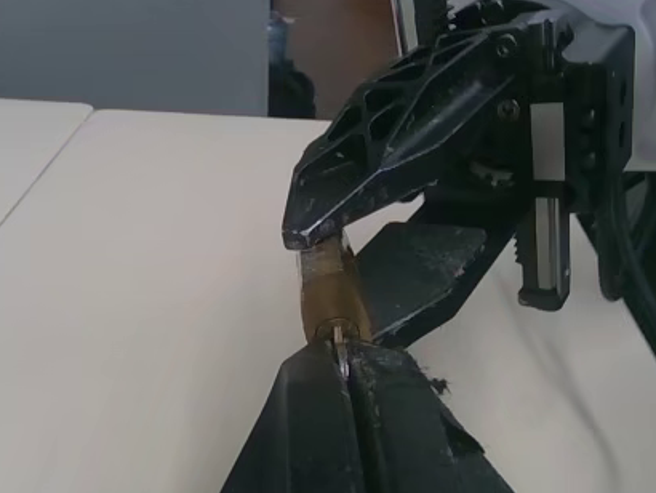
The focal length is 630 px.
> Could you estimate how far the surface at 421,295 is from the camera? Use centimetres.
About 13.7cm.
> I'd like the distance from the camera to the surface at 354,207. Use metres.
About 0.119m.
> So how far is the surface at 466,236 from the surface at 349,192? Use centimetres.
About 4.3cm.
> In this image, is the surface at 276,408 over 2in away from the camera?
Yes.
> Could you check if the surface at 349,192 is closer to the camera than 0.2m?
Yes.
